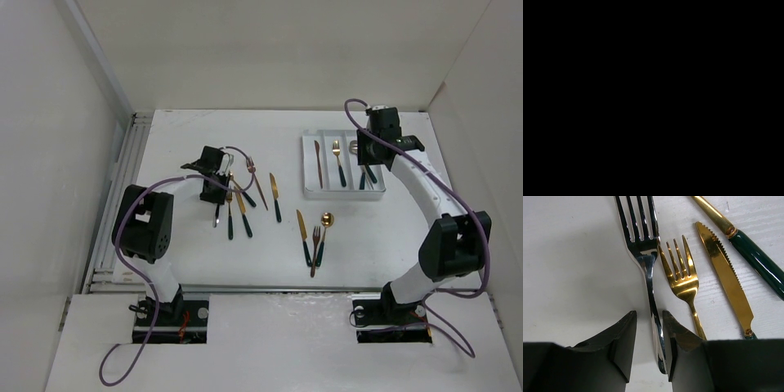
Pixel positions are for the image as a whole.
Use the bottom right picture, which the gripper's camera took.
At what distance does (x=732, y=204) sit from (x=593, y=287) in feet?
0.41

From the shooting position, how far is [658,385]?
0.20 meters

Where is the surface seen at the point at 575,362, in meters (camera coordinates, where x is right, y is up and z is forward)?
(-0.023, -0.019, 0.046)

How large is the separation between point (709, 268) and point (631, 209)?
0.244 feet

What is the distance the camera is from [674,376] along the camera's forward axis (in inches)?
2.79

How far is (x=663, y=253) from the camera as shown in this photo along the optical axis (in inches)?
4.88

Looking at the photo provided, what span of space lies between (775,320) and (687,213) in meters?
0.13

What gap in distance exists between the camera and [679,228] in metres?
0.12

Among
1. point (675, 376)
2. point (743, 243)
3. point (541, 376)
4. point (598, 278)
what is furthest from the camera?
point (598, 278)

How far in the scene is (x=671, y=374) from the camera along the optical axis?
0.272ft

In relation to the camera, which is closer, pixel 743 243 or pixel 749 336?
pixel 743 243

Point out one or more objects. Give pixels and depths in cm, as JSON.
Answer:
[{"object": "green handle", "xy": [759, 263], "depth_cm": 12.0}, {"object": "silver fork", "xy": [641, 241], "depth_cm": 11.6}, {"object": "table", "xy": [572, 269], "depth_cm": 13.1}, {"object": "gold fork", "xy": [684, 275], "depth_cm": 13.1}, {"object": "serrated gold knife", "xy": [727, 283], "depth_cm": 13.4}]

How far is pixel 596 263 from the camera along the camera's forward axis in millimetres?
128

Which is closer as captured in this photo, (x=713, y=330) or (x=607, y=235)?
(x=607, y=235)

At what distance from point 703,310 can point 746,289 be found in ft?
0.13

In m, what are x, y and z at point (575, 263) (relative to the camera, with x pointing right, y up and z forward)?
(-0.064, 0.027, 0.128)

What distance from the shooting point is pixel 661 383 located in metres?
0.20

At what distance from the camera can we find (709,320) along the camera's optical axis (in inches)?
6.03
